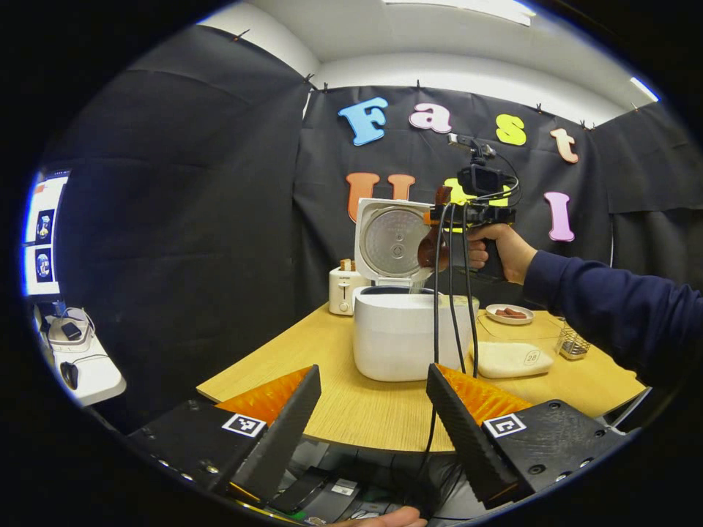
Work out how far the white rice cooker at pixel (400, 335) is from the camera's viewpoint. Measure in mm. Looks like 350 mm.
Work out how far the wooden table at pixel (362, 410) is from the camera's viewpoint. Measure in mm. Looks like 283 mm.
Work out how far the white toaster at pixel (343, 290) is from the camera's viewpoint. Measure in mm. Looks like 743 mm.
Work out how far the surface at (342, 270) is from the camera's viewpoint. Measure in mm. Looks like 808 mm.
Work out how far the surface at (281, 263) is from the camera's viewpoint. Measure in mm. Looks like 1014 mm.
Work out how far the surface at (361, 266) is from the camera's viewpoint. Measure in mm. Looks like 603 mm.
